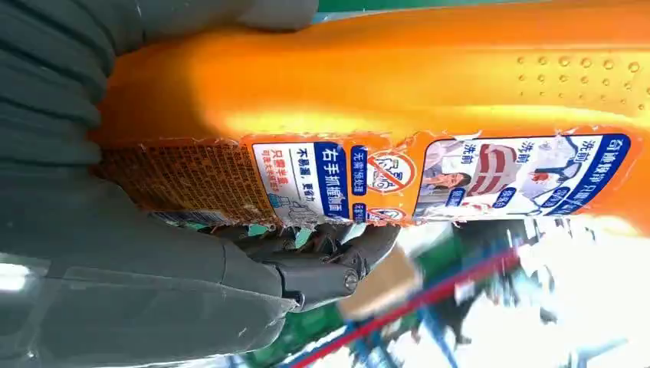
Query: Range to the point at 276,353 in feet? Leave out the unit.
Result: 8.1
